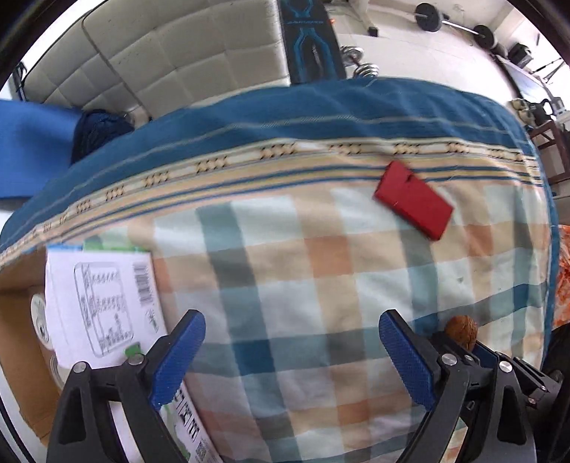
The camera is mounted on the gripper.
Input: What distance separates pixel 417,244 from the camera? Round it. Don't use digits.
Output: Fifteen centimetres
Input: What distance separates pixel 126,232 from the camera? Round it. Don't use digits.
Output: Seventeen centimetres
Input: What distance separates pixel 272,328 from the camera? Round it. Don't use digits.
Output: Sixteen centimetres
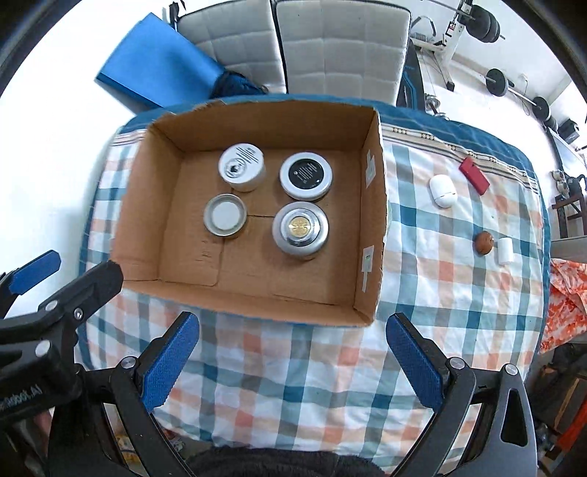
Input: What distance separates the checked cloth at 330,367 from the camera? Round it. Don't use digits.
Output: Twenty-nine centimetres
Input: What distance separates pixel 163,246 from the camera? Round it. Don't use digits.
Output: Thirty-four centimetres
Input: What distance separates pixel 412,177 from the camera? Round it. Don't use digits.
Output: Thirty-one centimetres
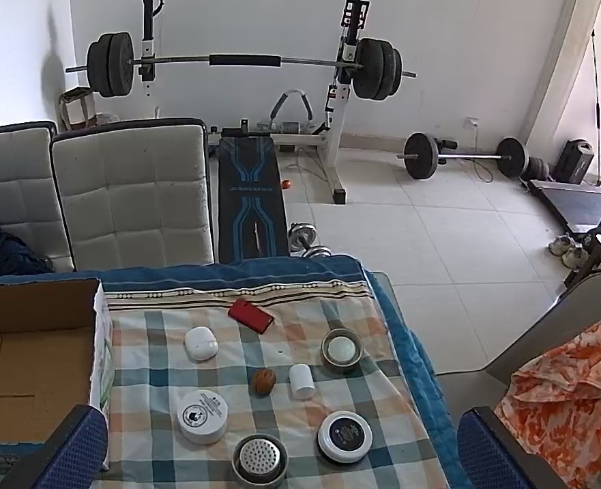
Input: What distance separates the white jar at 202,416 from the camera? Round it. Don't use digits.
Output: Forty-nine centimetres
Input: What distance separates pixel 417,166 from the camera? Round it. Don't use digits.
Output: Two hundred forty-one centimetres
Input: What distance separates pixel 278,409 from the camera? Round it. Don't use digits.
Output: Fifty-four centimetres
